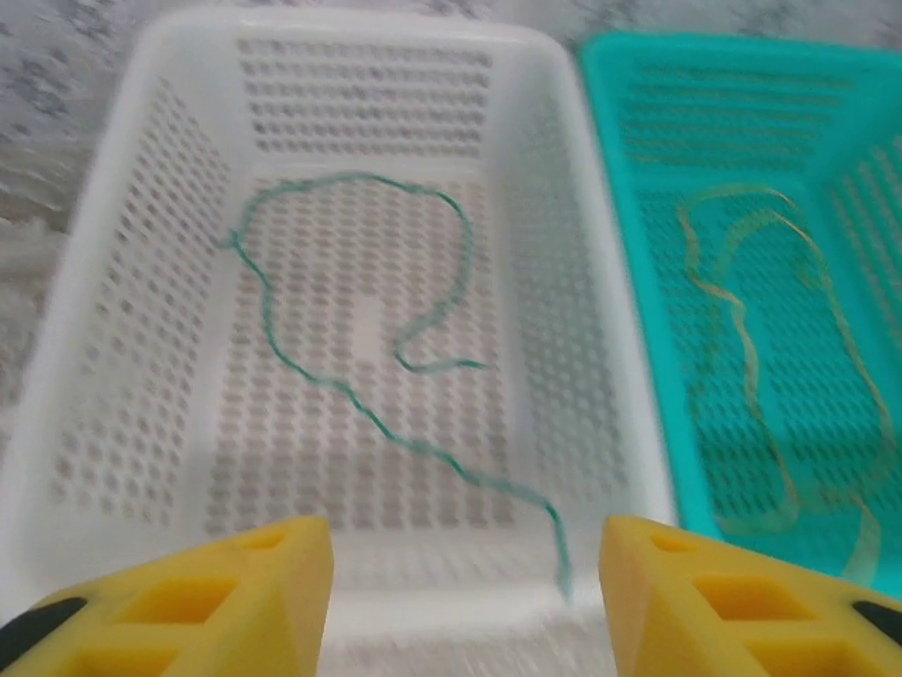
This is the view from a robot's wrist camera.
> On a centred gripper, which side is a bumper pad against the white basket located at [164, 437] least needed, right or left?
Right.
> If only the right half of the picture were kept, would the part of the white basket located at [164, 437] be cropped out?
Yes.
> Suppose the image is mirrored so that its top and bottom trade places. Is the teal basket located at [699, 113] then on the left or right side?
Right.
